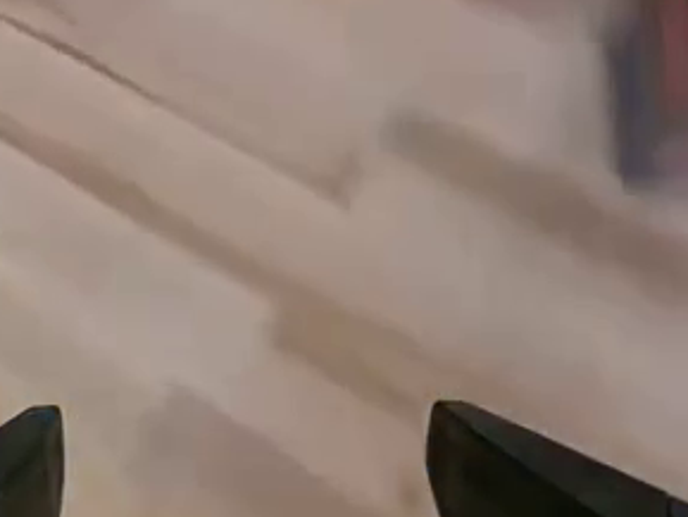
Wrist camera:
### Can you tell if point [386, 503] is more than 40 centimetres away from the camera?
nope

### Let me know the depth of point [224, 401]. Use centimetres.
~27.8 centimetres

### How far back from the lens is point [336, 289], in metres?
~0.285 metres

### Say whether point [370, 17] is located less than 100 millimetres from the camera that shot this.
nope

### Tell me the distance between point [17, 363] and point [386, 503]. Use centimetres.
~14.8 centimetres

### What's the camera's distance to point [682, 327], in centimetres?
~28.0 centimetres

